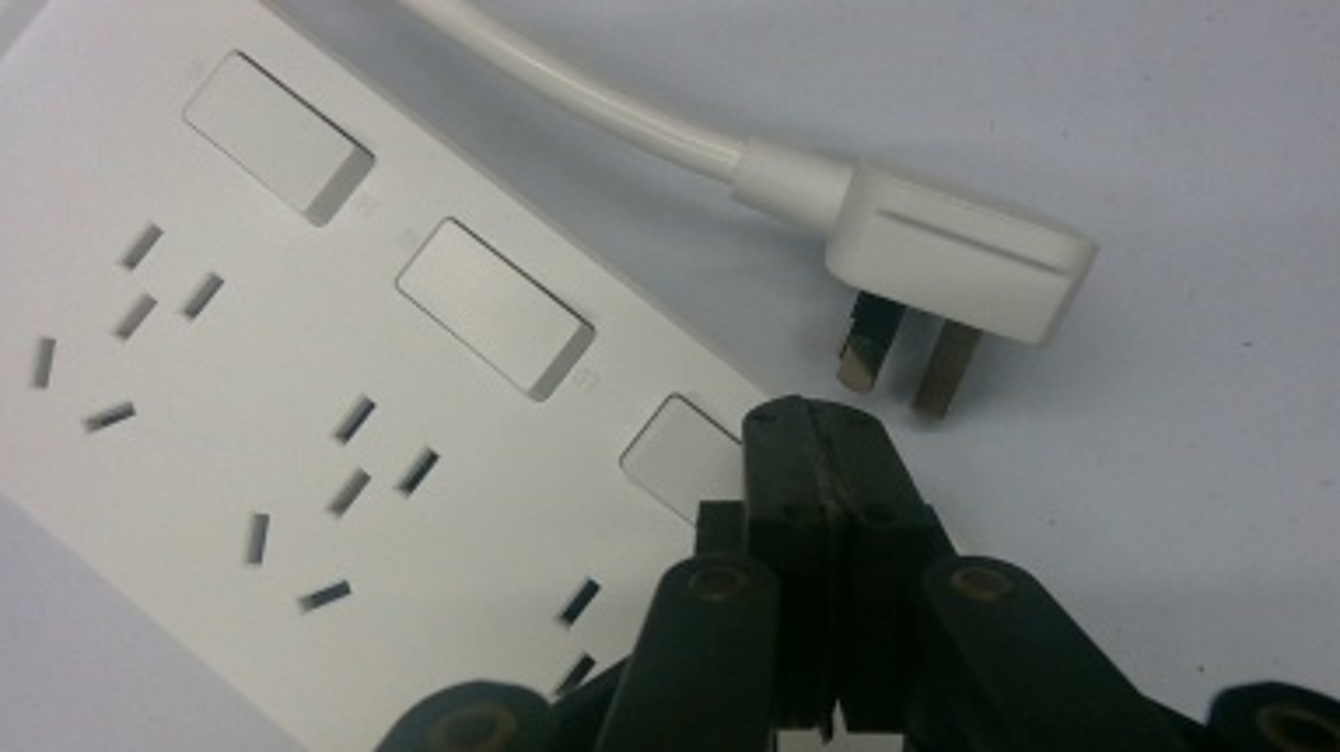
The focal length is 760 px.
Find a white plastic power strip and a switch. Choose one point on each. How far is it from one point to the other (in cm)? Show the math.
White plastic power strip: pixel (365, 428), depth ≈ 11.4 cm
Switch: pixel (281, 141), depth ≈ 11.6 cm
Gap in the image plane ≈ 4.6 cm
Depth gap = 11.6 - 11.4 = 0.2 cm
Straight-line distance = √(gap in the image plane² + depth gap²) = √(4.6² + 0.2²) = 4.6 cm
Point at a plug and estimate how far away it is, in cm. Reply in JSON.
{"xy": [942, 253], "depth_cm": 10.3}
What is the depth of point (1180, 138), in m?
0.136
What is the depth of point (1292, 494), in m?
0.133
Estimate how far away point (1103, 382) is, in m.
0.135
